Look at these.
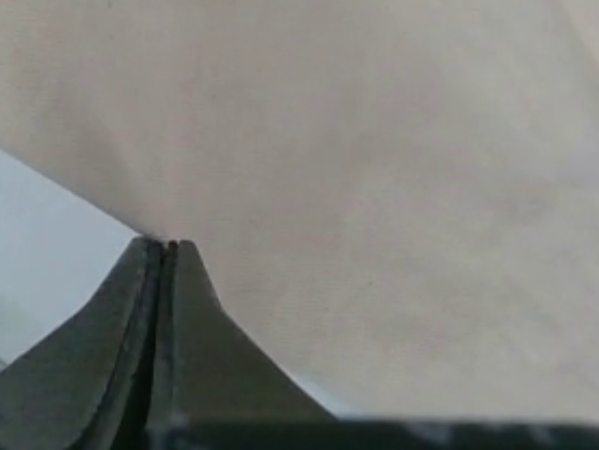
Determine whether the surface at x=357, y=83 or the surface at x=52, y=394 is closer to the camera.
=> the surface at x=52, y=394
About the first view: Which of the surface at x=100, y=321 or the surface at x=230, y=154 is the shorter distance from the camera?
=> the surface at x=100, y=321
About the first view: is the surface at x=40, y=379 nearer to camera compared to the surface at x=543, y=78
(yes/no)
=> yes
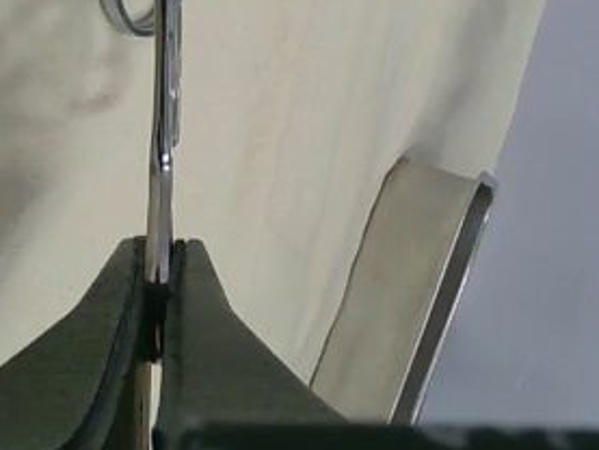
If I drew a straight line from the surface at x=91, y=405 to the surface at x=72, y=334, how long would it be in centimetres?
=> around 2.1 centimeters
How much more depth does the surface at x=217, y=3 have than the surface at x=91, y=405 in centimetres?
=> around 12.4 centimeters
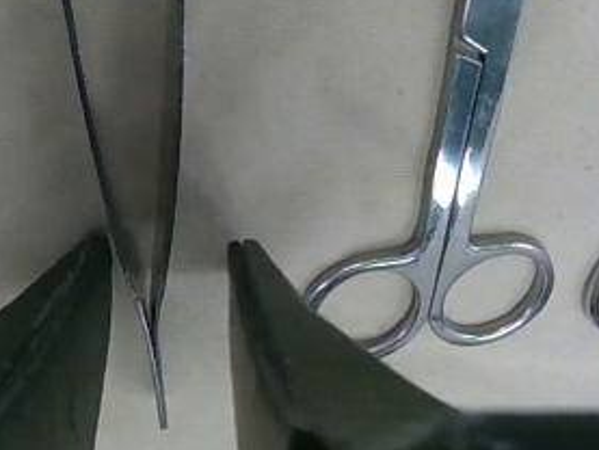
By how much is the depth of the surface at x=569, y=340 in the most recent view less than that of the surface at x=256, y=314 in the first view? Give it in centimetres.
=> 13.3 centimeters
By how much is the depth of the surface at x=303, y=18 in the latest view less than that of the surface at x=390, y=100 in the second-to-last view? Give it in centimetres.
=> 26.7 centimeters
